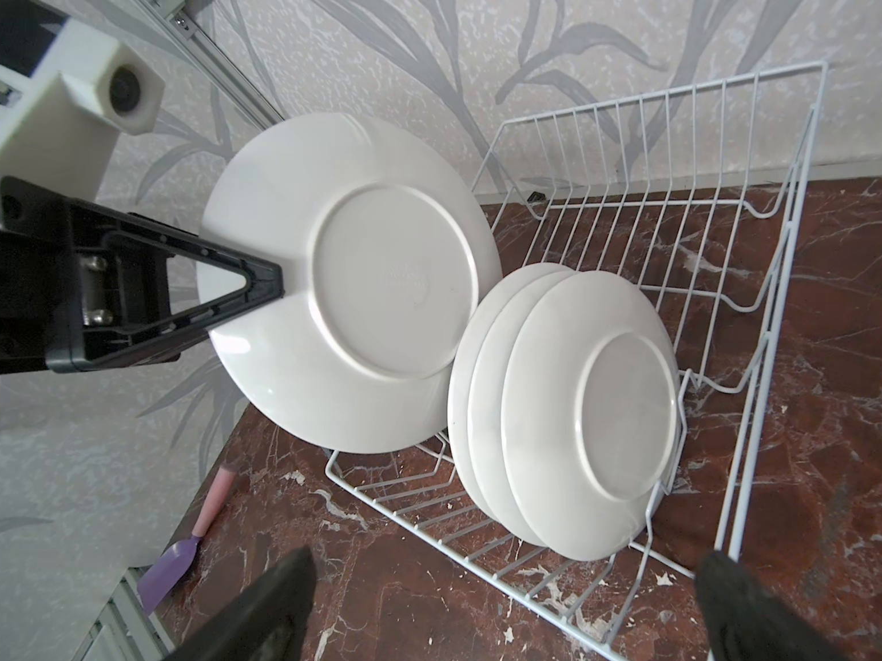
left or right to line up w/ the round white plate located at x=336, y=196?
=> left
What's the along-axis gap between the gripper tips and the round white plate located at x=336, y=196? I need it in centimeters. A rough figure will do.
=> 16
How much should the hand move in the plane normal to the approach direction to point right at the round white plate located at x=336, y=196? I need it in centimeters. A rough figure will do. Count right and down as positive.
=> (-9, -6)
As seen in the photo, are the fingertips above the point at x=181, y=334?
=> no
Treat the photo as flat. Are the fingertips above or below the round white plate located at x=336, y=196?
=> below
